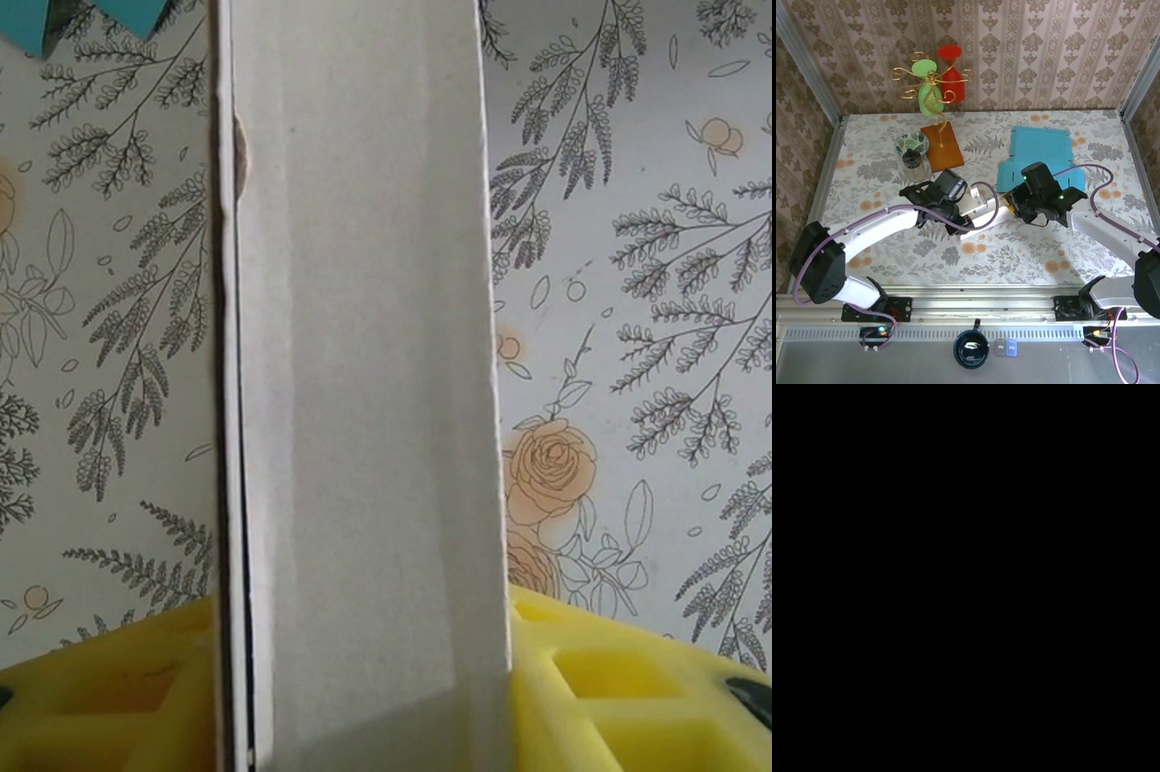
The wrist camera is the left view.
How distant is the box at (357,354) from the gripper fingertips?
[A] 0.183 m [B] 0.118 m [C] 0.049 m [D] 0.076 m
[C]
